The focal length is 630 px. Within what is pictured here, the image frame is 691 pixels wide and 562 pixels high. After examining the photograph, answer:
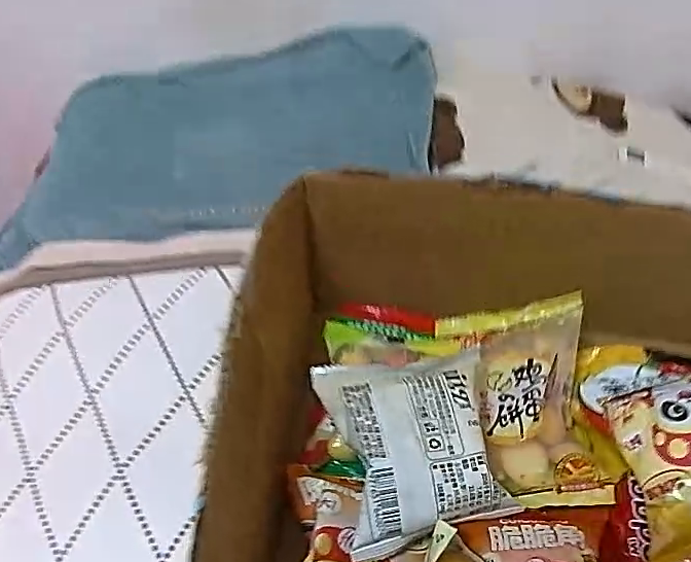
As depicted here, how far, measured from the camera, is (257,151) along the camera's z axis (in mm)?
1018

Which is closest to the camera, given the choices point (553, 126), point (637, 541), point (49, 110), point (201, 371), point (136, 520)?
point (637, 541)

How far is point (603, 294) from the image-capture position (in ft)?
1.19

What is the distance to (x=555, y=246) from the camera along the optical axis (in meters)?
0.34

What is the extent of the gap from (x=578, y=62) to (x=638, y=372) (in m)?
0.84

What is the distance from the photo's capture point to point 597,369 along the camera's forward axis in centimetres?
34.6

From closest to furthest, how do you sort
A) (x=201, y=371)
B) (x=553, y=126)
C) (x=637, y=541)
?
(x=637, y=541), (x=201, y=371), (x=553, y=126)

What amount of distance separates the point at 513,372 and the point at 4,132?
1.37 meters

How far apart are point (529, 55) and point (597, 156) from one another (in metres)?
0.23

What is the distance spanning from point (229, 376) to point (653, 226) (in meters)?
0.24

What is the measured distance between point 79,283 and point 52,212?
27.55 inches

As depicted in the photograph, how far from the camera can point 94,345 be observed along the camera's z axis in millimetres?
392

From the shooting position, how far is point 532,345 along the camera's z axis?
1.053 ft

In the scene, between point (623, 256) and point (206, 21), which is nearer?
point (623, 256)

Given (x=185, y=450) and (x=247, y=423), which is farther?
(x=185, y=450)

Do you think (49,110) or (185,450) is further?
(49,110)

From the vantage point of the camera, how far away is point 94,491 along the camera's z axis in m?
0.33

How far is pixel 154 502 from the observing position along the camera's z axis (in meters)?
0.32

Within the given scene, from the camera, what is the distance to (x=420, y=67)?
102.7 centimetres

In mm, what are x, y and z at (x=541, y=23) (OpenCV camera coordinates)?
(308, -454, 982)

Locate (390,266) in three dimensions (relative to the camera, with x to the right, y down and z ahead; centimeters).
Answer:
(2.6, -0.9, 36.8)

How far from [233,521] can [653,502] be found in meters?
0.18

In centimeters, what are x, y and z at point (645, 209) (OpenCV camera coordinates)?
(15.9, -4.6, 31.7)
